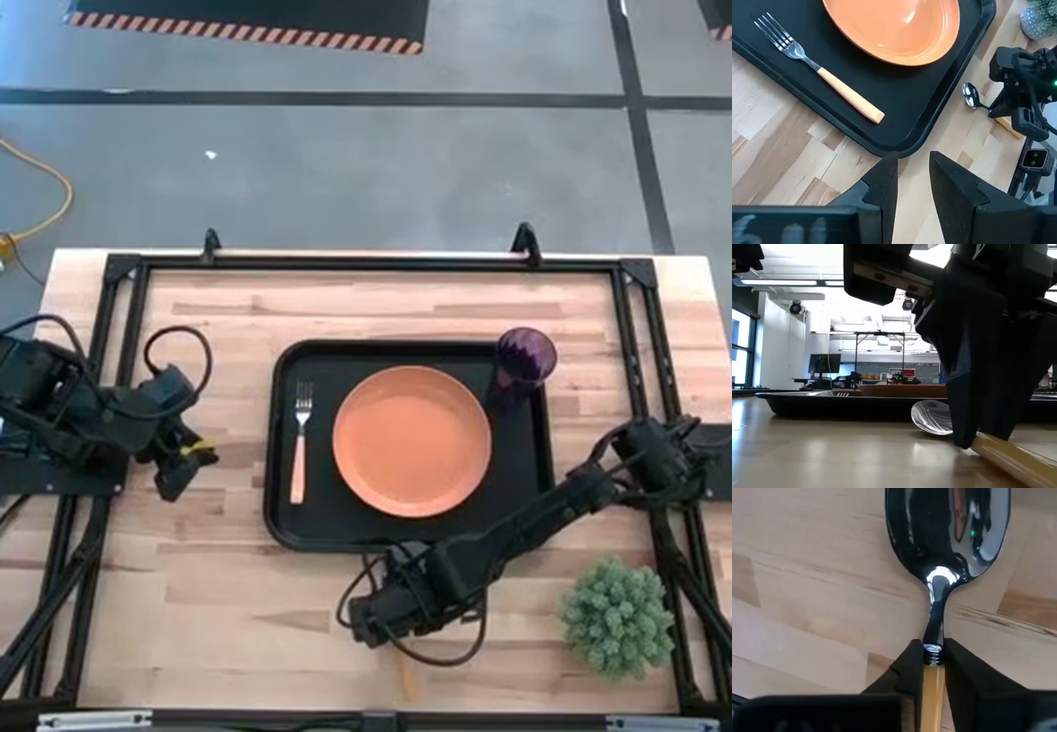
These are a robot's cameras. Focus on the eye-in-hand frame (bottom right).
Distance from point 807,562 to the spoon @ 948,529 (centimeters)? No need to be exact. 6 cm.
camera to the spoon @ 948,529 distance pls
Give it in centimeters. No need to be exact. 7 cm.
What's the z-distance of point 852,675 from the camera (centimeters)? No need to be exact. 13 cm.
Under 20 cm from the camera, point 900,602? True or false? True.
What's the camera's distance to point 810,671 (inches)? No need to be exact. 6 in.
